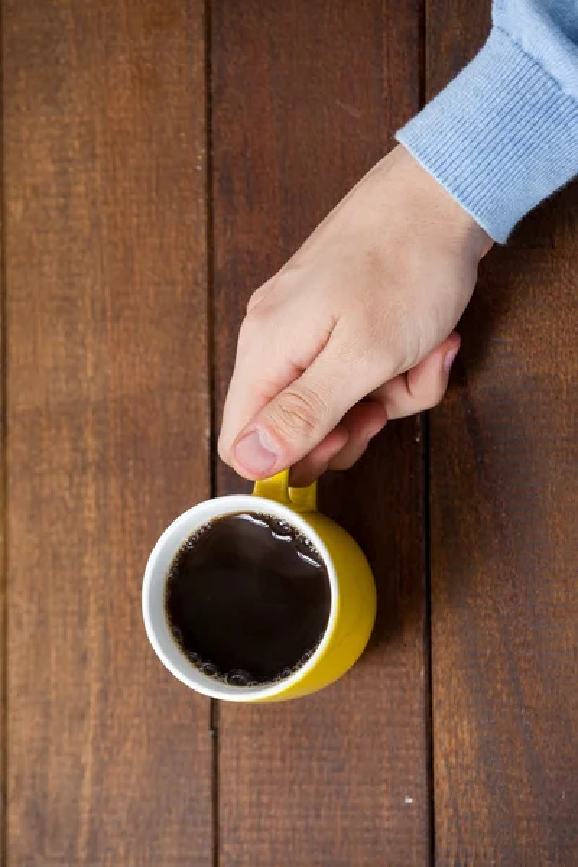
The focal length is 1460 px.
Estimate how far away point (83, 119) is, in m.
0.676
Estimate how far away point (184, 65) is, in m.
0.671
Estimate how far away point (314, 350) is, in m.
0.587
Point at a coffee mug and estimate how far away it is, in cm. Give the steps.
Pixel: (338, 570)
Edge pixels: (145, 584), (373, 598)
Size in the image = sqrt((373 - 145)^2 + (598 - 584)^2) = 228 px
Actual size ≈ 9.2 cm
Distance = focal length * actual size / size in the image = 1460 * 9.2 / 228 = 58.9 cm
